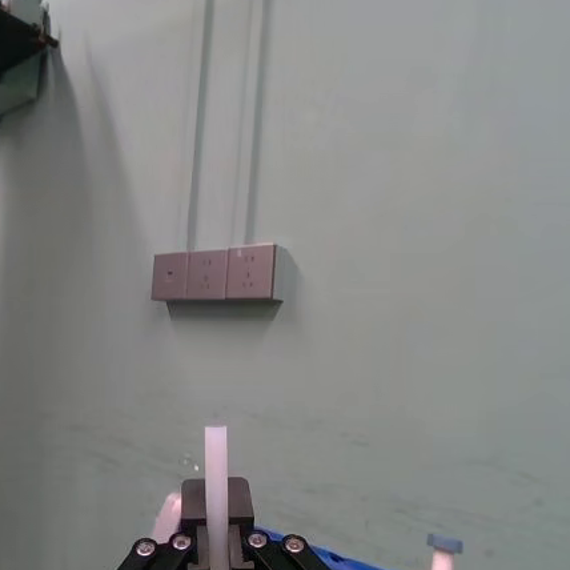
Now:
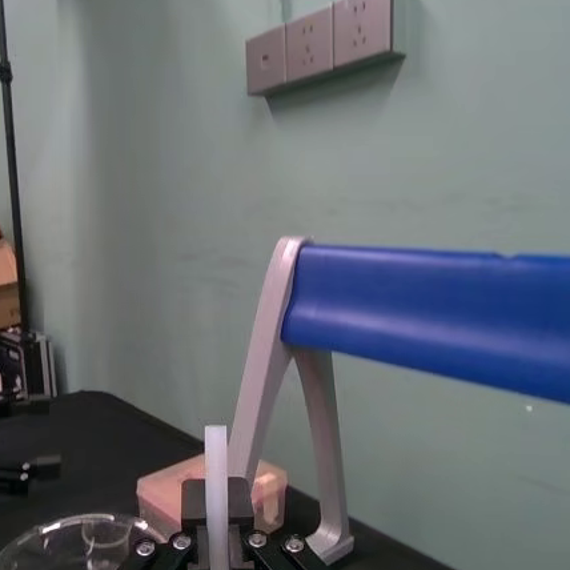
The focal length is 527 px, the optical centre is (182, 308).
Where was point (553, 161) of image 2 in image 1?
[388, 413]
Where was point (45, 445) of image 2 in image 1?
out of view
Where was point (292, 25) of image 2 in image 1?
[194, 255]
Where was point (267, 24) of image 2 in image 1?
[173, 247]
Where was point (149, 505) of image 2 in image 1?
out of view
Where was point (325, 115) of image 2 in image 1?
[215, 331]
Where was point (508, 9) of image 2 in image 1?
[356, 290]
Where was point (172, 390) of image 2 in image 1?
[39, 565]
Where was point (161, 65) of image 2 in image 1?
[77, 250]
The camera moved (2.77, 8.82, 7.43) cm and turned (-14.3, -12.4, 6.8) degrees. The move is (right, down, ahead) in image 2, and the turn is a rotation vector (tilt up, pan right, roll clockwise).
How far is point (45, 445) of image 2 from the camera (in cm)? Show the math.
Same point in image 1: out of view, so can't triangulate
Depth ≈ 68.5 cm
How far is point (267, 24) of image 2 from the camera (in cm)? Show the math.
Same point in image 1: (173, 247)
Lens distortion: small
Without the rotation = (173, 247) rotated by (14.3, 12.4, -6.8) degrees = (276, 98)
Disparity in y = 98 - 24 = 74 px
Pixels from centre = 98 - 308 = -210 px
Depth = (focal length × move down - pixels from centre × move ahead) / disparity = (527 × 8.82 - (-210) × 7.43) / 74 = (4648.14 - (-1560.3)) / 74 = 6208.44 / 74 = 83.9 cm
